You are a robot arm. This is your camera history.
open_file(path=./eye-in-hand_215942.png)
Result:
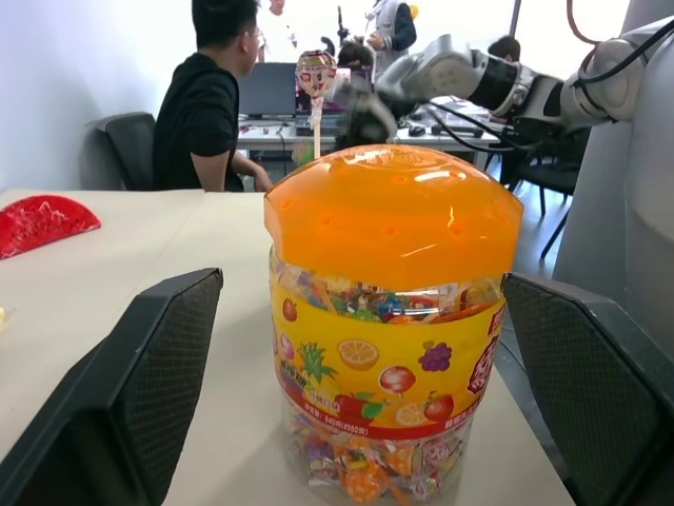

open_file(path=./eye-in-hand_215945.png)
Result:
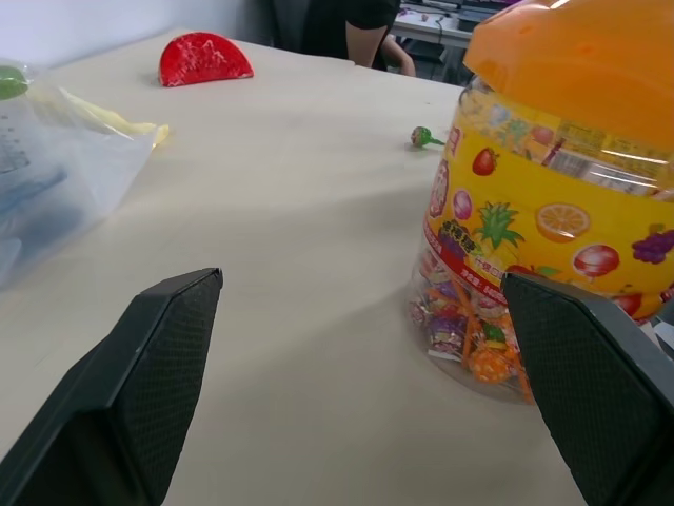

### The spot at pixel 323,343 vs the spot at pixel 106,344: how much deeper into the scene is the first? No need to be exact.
Something like 19 centimeters.

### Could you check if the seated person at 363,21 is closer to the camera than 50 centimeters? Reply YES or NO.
NO

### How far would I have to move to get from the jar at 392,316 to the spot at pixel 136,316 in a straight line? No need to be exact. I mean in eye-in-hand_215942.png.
About 12 centimeters, straight-line.

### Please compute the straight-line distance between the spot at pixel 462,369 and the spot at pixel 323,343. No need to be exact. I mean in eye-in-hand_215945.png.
Estimated: 8 centimeters.

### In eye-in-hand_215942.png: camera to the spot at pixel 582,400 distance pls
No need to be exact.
Roughly 7 centimeters.

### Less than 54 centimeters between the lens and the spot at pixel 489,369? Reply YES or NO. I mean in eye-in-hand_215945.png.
YES

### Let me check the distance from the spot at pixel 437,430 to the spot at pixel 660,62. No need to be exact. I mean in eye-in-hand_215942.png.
About 34 centimeters.

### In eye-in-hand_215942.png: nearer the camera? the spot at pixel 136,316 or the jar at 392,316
The spot at pixel 136,316, it seems.

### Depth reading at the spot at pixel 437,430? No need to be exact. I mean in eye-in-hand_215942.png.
21 centimeters.

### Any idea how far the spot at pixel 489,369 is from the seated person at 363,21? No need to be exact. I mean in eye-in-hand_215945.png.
I'd say 91 centimeters.

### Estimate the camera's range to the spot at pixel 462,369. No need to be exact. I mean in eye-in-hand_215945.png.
The spot at pixel 462,369 sits about 23 centimeters away.

